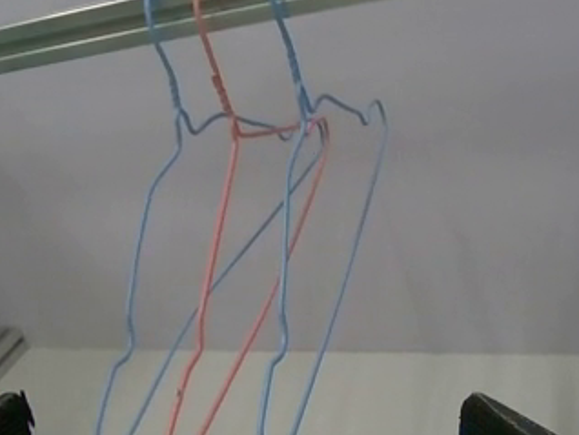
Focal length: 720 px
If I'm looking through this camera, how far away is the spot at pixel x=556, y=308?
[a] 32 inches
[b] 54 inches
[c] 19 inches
a
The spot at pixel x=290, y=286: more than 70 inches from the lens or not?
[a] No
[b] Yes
a
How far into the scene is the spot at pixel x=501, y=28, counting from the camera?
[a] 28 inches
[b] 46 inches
a
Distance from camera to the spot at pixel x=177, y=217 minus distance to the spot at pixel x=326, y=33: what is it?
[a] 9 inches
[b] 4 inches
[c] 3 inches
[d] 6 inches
d
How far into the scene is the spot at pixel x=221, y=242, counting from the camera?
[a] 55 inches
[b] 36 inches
b
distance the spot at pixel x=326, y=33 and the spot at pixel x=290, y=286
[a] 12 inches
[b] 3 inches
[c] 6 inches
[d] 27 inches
a
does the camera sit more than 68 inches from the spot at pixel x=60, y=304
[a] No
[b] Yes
a
